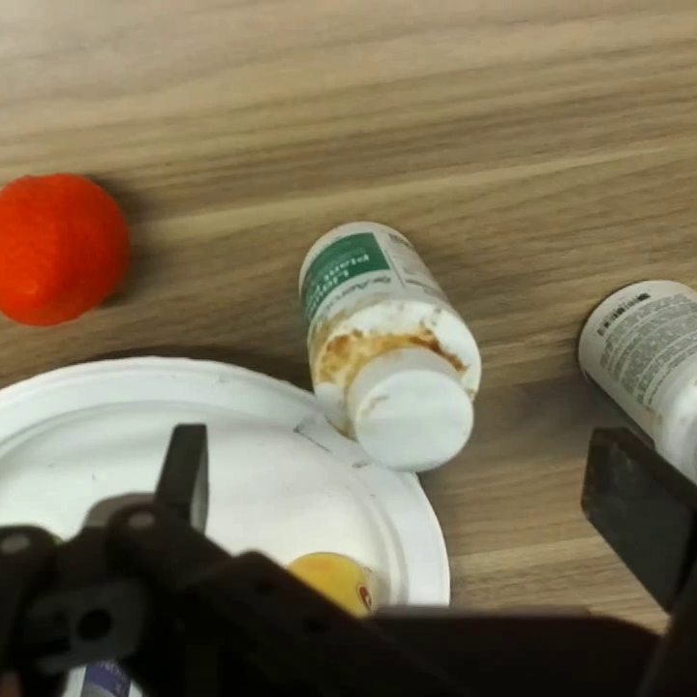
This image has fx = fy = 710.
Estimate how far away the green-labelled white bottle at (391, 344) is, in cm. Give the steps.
True size ≈ 3.8 cm
Endpoints: (317, 394), (451, 304)
Apparent size = sqrt((451 - 317)^2 + (394 - 304)^2) = 161 px
Depth = focal length * true size / apparent size = 710 * 3.8 / 161 = 16.8 cm
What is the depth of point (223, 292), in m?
0.246
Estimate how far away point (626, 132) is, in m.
0.226
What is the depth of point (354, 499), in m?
0.272
